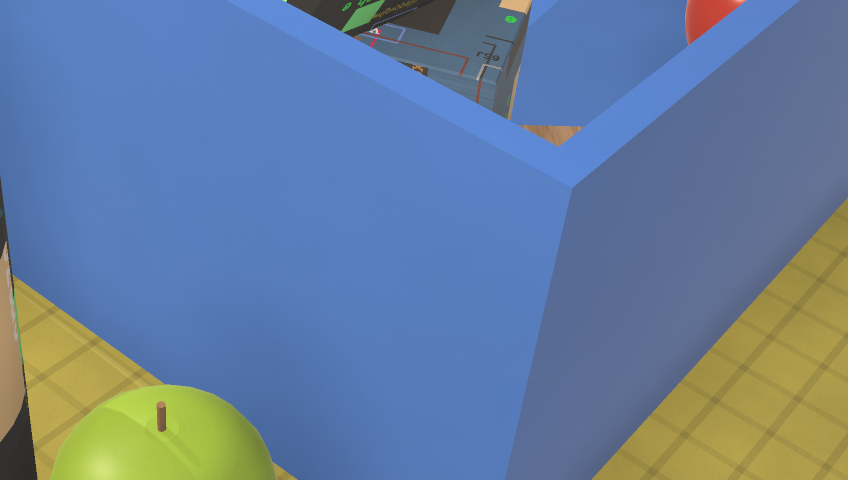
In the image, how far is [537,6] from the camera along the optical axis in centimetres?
69.8

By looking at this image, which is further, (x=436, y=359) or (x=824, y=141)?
(x=824, y=141)

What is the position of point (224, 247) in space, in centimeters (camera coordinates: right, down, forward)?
(-6.1, 0.2, 41.5)

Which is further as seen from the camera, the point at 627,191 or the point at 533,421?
the point at 533,421

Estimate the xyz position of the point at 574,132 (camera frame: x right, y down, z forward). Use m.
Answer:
(0.061, -0.044, 0.551)

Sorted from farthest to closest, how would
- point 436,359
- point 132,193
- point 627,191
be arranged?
1. point 132,193
2. point 436,359
3. point 627,191

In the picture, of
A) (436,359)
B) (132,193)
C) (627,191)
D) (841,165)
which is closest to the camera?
(627,191)

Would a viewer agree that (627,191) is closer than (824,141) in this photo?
Yes

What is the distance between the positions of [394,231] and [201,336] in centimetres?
11.5

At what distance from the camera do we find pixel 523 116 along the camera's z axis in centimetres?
62.3

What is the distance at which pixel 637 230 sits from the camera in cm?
37.1

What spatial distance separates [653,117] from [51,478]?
200mm

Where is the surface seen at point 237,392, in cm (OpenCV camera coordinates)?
(-6.2, 5.1, 45.2)

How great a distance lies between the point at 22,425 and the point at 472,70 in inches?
8.18

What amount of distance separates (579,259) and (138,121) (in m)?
0.150

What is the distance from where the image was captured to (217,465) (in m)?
0.382

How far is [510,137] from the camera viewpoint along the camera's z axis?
1.069 ft

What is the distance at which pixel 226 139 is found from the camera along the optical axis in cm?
38.8

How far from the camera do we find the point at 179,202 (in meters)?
0.419

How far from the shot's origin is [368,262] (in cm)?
37.4

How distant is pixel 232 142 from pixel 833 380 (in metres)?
0.263

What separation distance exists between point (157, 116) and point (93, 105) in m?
0.031

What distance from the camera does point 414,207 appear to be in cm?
35.1
